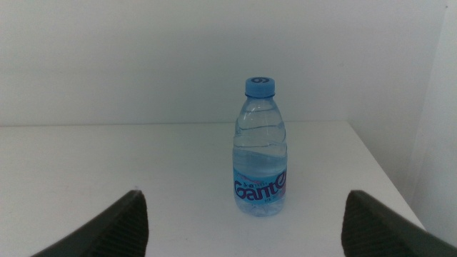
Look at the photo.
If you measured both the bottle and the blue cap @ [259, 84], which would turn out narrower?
the blue cap

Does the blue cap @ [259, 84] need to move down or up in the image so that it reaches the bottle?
down

